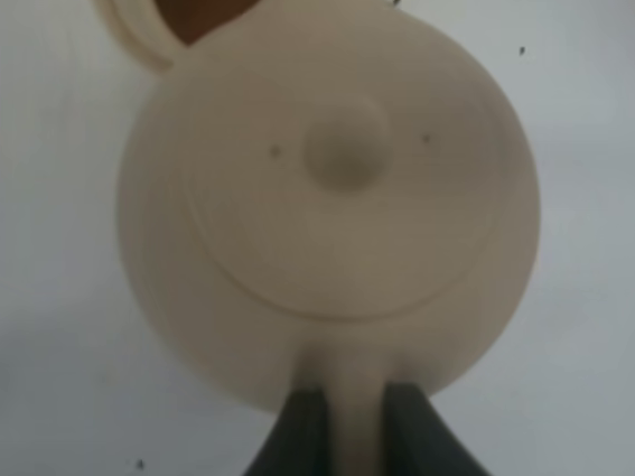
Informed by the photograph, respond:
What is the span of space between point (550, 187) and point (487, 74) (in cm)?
7.0

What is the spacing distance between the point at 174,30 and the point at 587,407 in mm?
300

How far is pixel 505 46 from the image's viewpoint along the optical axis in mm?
283

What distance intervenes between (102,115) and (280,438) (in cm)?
15.1

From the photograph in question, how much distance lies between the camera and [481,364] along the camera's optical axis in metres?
0.33

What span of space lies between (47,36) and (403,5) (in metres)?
0.13

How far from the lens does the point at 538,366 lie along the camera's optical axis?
0.35 meters

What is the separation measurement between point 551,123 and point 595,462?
0.21m

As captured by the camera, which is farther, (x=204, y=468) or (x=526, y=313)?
(x=526, y=313)

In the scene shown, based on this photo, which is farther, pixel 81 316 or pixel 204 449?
pixel 204 449

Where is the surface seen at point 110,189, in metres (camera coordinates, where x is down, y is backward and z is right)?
(-0.016, -0.224, -0.067)

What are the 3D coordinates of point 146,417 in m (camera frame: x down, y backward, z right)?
(0.066, -0.253, -0.063)

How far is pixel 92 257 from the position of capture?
22.8cm

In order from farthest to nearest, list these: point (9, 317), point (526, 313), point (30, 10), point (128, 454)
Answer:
point (526, 313) → point (128, 454) → point (9, 317) → point (30, 10)

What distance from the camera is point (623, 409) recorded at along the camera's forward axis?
396 mm

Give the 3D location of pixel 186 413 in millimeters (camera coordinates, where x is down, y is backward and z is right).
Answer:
(67, -260, -50)

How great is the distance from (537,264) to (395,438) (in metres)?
0.25

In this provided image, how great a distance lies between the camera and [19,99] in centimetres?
20.4

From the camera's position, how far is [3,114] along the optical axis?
204mm

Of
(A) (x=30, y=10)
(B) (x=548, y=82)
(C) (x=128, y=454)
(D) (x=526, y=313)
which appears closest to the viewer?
(A) (x=30, y=10)

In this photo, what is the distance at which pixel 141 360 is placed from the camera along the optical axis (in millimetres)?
246

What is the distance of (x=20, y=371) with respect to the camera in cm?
22.7
